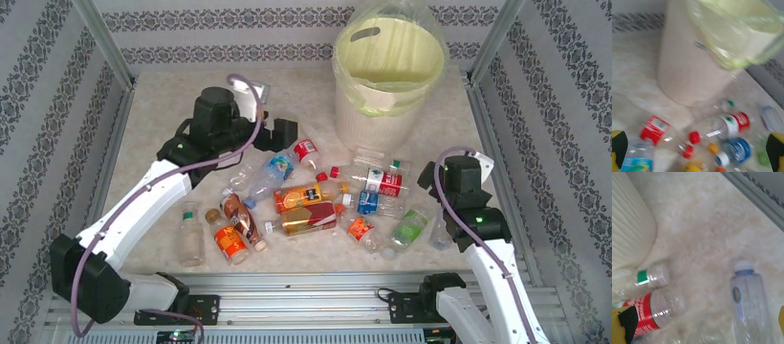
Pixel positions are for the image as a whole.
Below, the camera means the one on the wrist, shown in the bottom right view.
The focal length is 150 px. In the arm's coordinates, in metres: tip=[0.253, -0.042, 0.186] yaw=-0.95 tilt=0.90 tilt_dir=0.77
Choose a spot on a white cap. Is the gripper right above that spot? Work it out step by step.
White cap: pixel (743, 265)
Spot straight below the gripper: (725, 320)
Gap right in the image ≈ 0.038 m
Gap up in the image ≈ 0.087 m
Image right, in the arm's axes = (cos(yaw), sin(yaw)) = (cos(-0.95), sin(-0.95)) = (0.582, -0.813)
Image up, in the arm's axes = (-sin(yaw), cos(yaw)) = (0.813, 0.582)
Move = gap right × image right + gap up × image up = 0.038 × (0.582, -0.813) + 0.087 × (0.813, 0.582) = (0.093, 0.020) m
New position = tip + move = (0.253, -0.042) + (0.093, 0.020) = (0.346, -0.022) m
Distance to move = √(0.093² + 0.020²) = 0.095 m
Lined up (within 0.02 m)? 0.095 ≥ 0.02, so no
